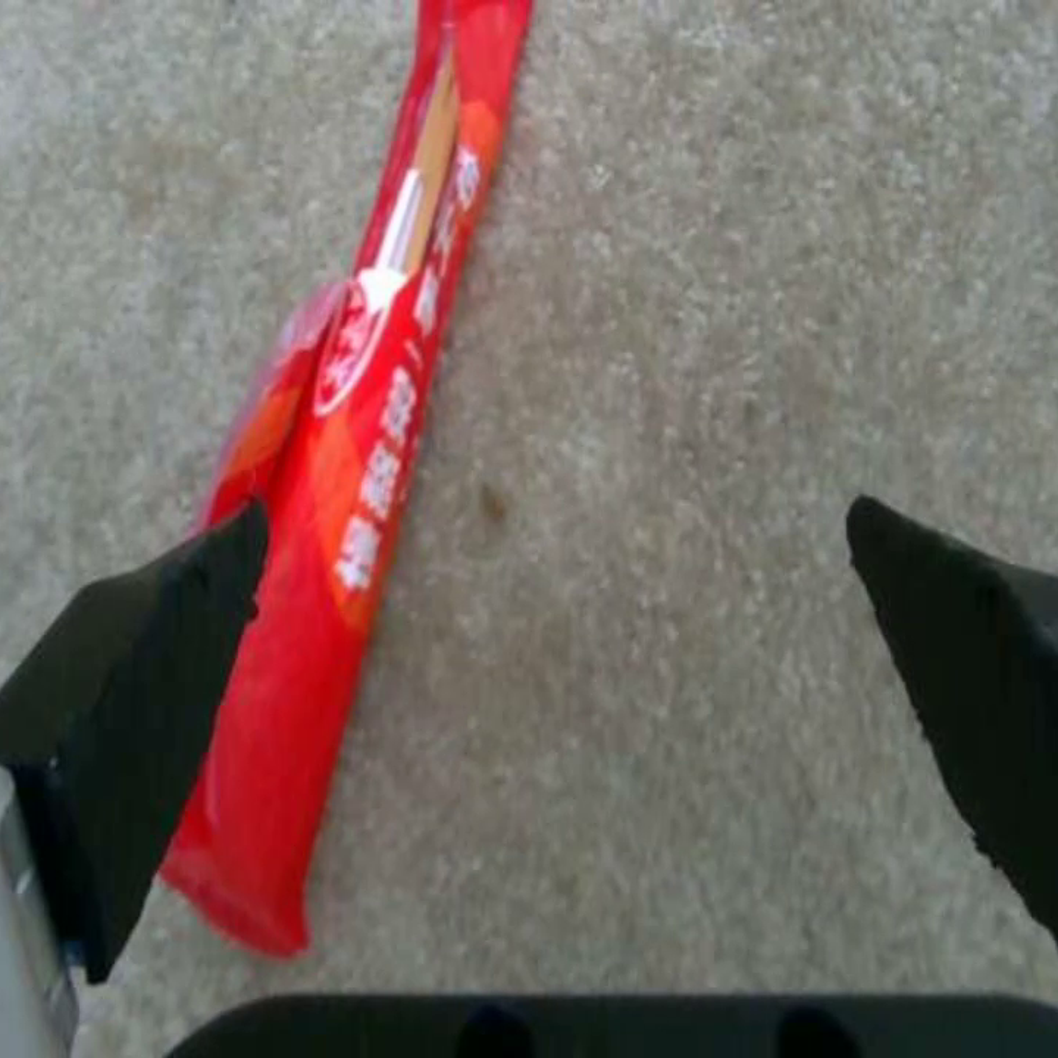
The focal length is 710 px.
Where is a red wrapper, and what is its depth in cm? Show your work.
Position in the image: (324, 445)
Edges: (233, 436), (408, 478)
Size in the image = sqrt((408 - 233)^2 + (478 - 436)^2) = 180 px
Real size: about 4.7 cm
Distance from the camera = focal length * real size / size in the image = 710 * 4.7 / 180 = 18.5 cm
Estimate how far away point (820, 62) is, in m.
0.197
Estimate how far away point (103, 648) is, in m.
0.087
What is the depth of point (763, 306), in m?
0.185
